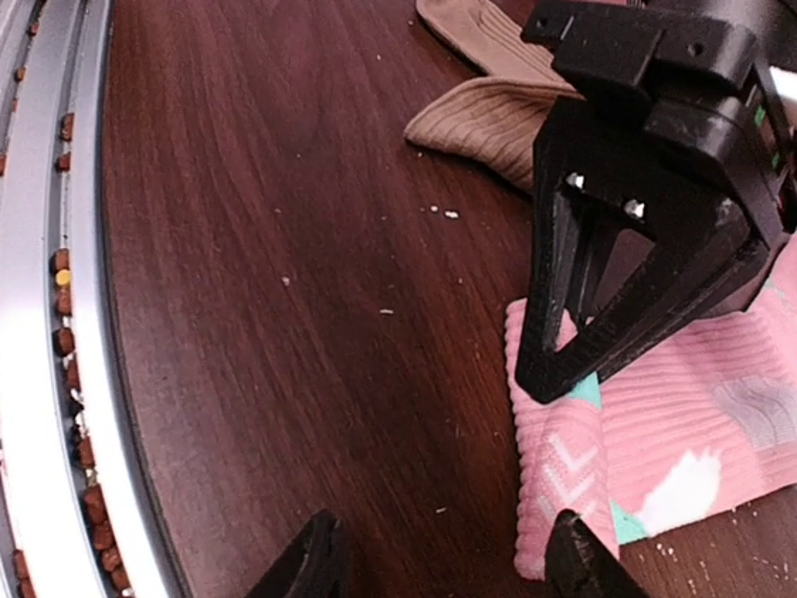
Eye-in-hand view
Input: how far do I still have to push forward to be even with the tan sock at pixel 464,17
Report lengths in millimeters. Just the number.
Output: 238
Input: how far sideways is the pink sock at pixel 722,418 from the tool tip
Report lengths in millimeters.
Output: right by 108
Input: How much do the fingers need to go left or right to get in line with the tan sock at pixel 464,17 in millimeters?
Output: right by 13
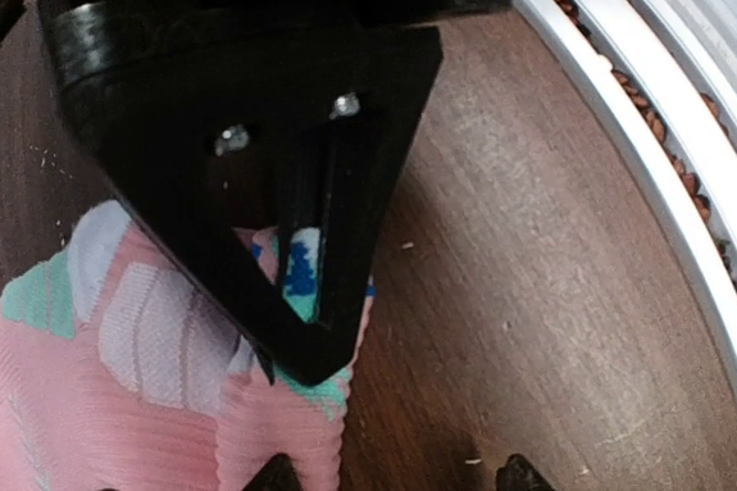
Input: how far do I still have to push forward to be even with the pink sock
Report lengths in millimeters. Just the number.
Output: 21
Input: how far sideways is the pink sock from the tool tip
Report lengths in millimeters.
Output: left by 87
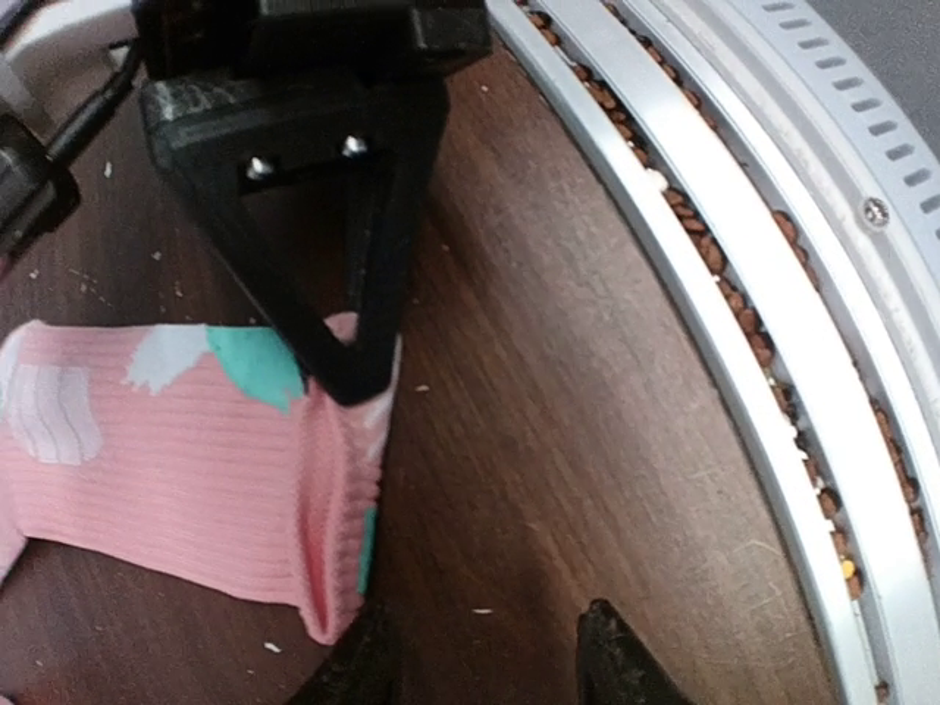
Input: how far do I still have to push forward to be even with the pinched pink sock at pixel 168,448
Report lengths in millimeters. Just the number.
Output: 55
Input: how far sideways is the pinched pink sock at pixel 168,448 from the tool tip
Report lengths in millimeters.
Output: left by 108
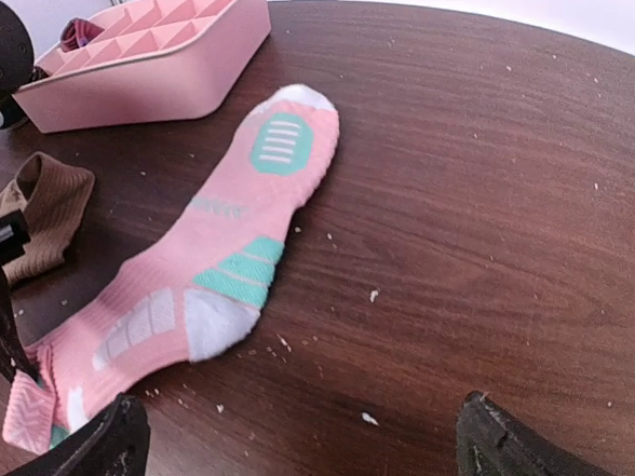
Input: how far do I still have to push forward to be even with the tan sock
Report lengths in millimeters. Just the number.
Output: 187
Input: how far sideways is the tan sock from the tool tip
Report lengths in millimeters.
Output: left by 208
